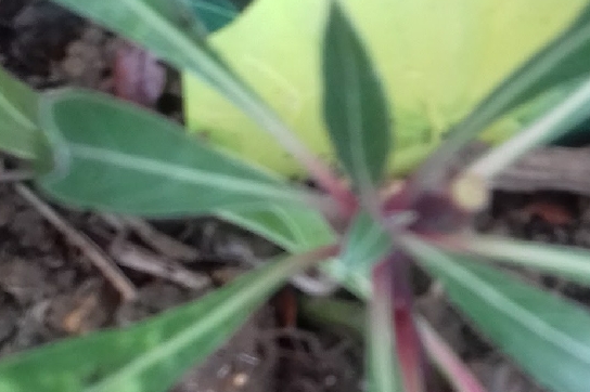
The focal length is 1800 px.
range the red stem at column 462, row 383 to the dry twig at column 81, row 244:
64 millimetres
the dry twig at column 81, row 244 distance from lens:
263 millimetres
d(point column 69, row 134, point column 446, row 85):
75 millimetres
